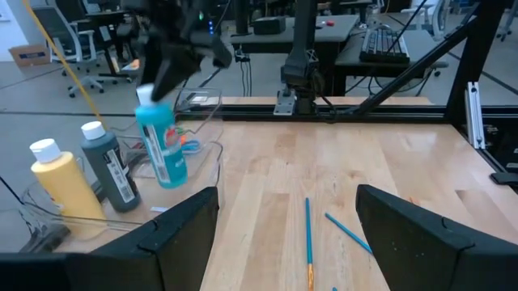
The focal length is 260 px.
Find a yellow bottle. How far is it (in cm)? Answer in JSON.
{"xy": [57, 170], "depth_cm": 34.6}
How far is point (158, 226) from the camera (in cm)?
7.0
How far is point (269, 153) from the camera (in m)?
0.59
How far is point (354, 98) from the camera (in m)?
0.82
